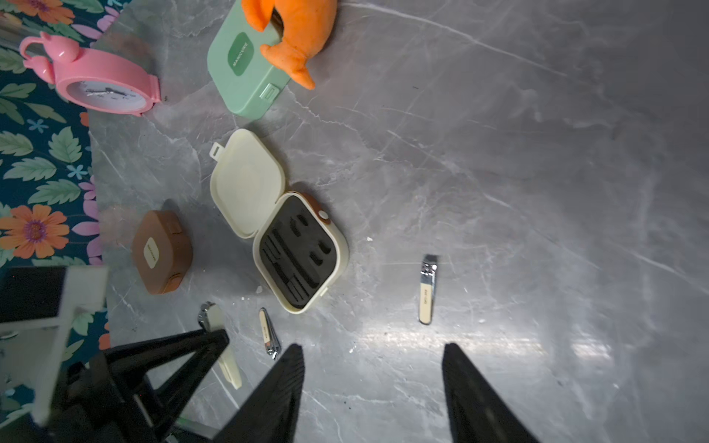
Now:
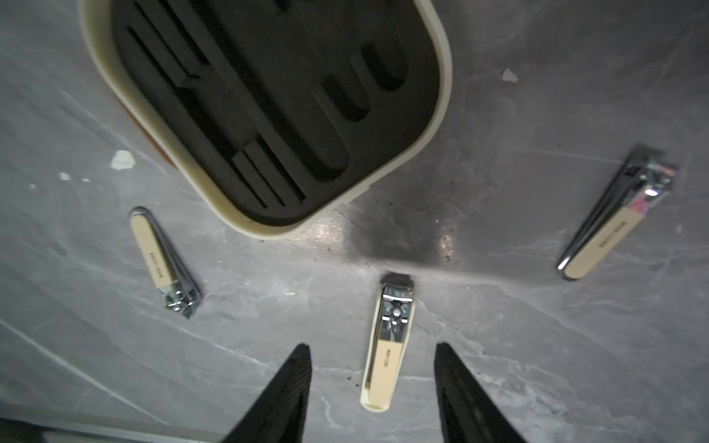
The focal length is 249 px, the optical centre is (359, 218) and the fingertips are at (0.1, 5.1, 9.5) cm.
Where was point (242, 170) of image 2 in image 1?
[290, 287]
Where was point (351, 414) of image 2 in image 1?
[351, 434]
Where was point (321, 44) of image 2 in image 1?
[308, 242]
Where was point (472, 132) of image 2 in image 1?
[363, 260]
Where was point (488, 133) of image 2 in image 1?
[369, 260]
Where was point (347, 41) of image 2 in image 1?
[314, 241]
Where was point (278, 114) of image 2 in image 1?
[299, 266]
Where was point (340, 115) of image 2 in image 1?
[315, 264]
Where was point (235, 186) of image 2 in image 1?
[288, 294]
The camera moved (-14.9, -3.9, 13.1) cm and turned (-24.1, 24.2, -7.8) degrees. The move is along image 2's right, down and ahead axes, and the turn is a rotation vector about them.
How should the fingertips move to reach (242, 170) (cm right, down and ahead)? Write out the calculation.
Same point in image 1: (290, 287)
Lens distortion: small
Corrected for the turn = (290, 287) rotated by (24.1, -24.2, 7.8) degrees = (151, 162)
Shift in x = 151 - 242 = -91 px
Pixels from centre = 151 - 359 = -208 px
Depth = (focal length * move right - pixels from centre * move ahead) / shift = (249 * (-14.9) - (-208) * 13.1) / (-91) = (-3710.1 - (-2724.8)) / (-91) = -985.3 / (-91) = 10.8 cm
Right of the camera = (x - centre x) * depth / focal length = (242 - 359) * 10.8 / 249 = -5.1 cm
Down from the camera = (y - centre y) * depth / focal length = (170 - 218) * 10.8 / 249 = -2.1 cm
Offset = (right, down, depth) - fingertips = (-5.1, -2.1, 10.8) - (0.1, 5.1, 9.5) = (-5.2, -7.2, 1.3) cm
Would the fingertips close on that exact spot? no
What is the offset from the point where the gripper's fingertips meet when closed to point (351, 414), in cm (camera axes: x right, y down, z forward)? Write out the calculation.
Same point in image 1: (351, 434)
Lens distortion: small
Corrected for the turn = (351, 434) rotated by (24.1, -24.2, 7.8) degrees = (231, 297)
Shift in x = 231 - 351 = -120 px
Pixels from centre = 231 - 359 = -128 px
Depth = (focal length * move right - pixels from centre * move ahead) / shift = (249 * (-14.9) - (-128) * 13.1) / (-120) = (-3710.1 - (-1676.8)) / (-120) = -2033.3 / (-120) = 16.9 cm
Right of the camera ~ -0.6 cm
Down from the camera ~ 12.5 cm
Offset = (right, down, depth) - fingertips = (-0.6, 12.5, 16.9) - (0.1, 5.1, 9.5) = (-0.7, 7.4, 7.4) cm
Would the fingertips close on that exact spot? no
